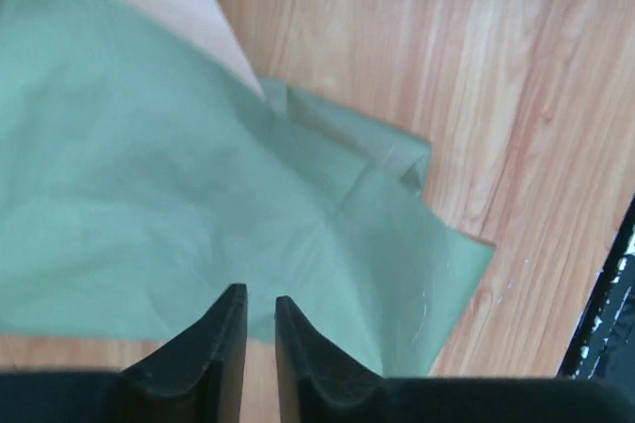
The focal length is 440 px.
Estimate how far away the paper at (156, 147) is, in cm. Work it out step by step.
Real size ≈ 19.8 cm
Endpoints: (142, 338), (165, 30)
Size in pixels = sqrt((165 - 142)^2 + (338 - 30)^2) = 309 px
Distance from the camera = focal length * real size / size in pixels = 440 * 19.8 / 309 = 28.2 cm
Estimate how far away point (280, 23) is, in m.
0.224
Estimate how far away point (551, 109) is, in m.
0.217
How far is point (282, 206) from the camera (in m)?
0.258
